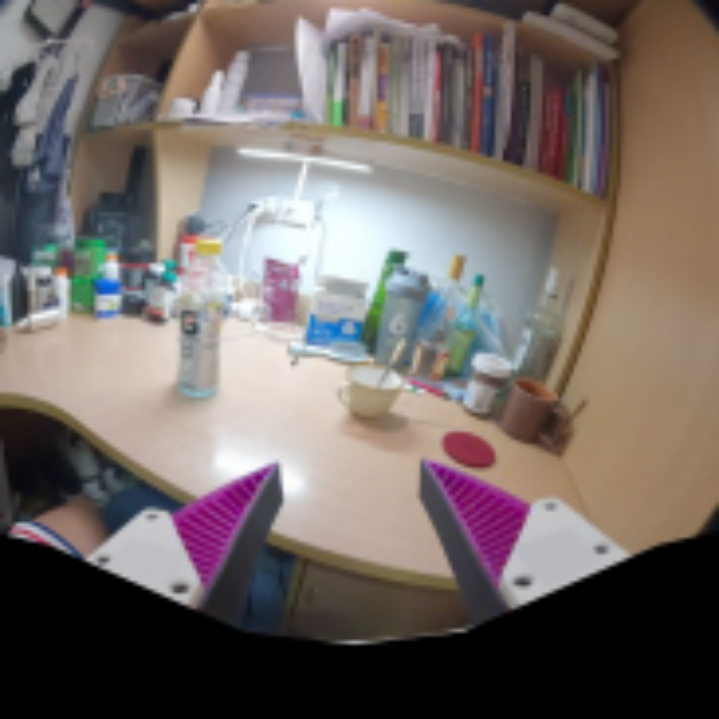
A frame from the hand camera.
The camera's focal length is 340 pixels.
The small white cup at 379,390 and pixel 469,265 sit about 60.0 centimetres from each other.
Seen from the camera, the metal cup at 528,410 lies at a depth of 57.2 centimetres.
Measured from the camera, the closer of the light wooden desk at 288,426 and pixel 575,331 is the light wooden desk at 288,426.
